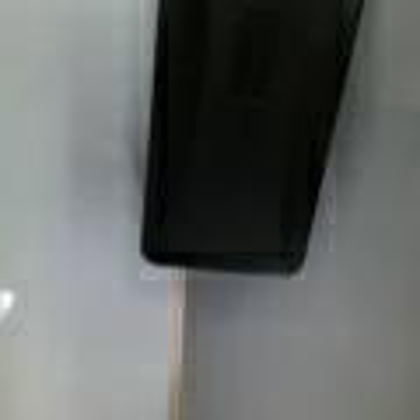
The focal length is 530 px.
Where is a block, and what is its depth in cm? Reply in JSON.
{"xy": [250, 131], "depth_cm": 13.8}
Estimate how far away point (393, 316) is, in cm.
21.8
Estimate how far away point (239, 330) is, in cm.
21.9
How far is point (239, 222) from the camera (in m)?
0.149
